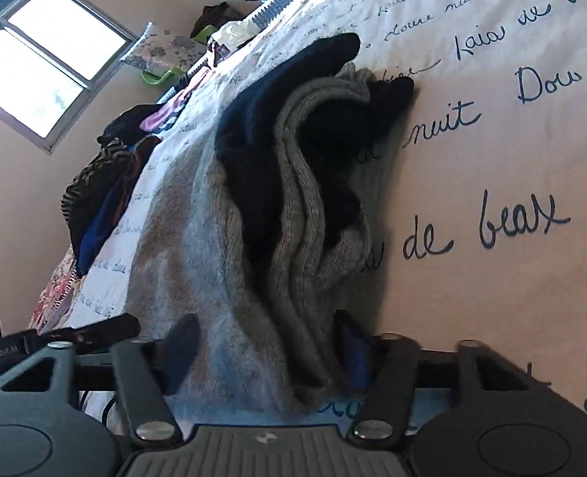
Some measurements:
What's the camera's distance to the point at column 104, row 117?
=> The depth is 214.5cm.
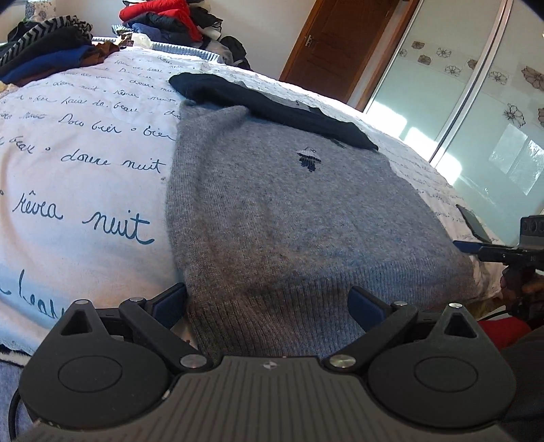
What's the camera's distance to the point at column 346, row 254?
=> The depth is 19.1cm.
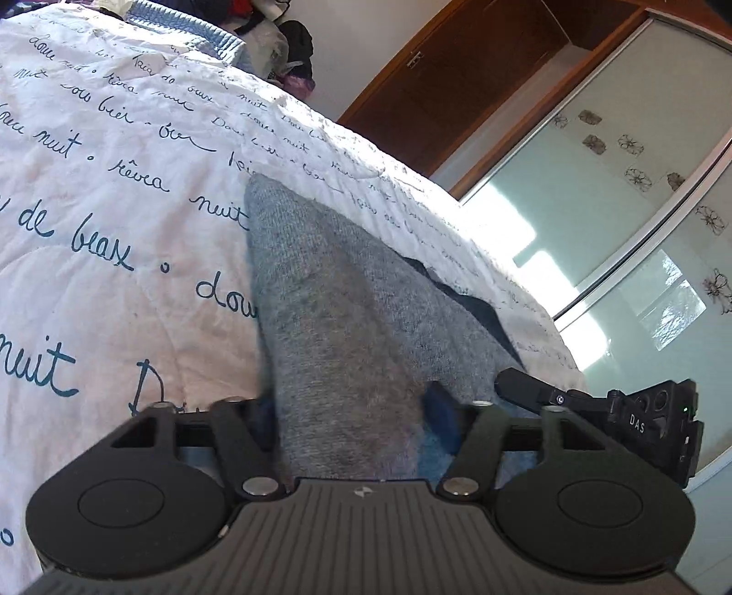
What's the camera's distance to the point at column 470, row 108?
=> The depth is 224.6cm.
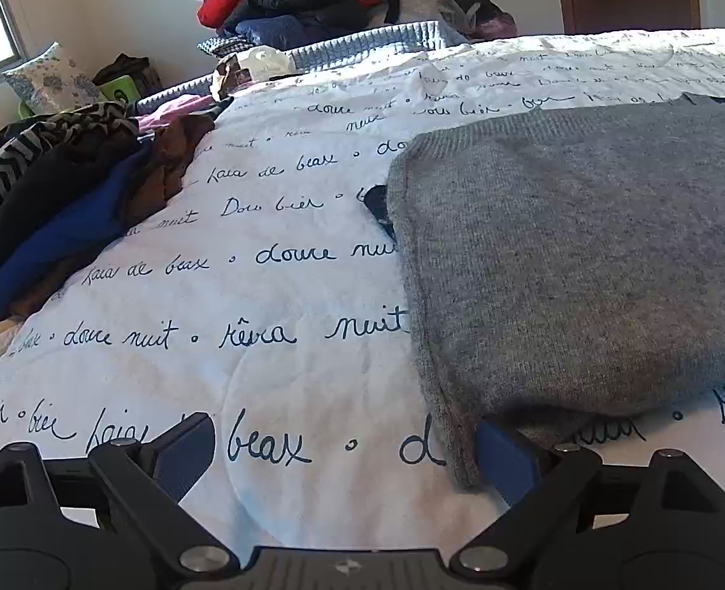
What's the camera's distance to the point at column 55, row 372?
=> The depth is 25.0cm.
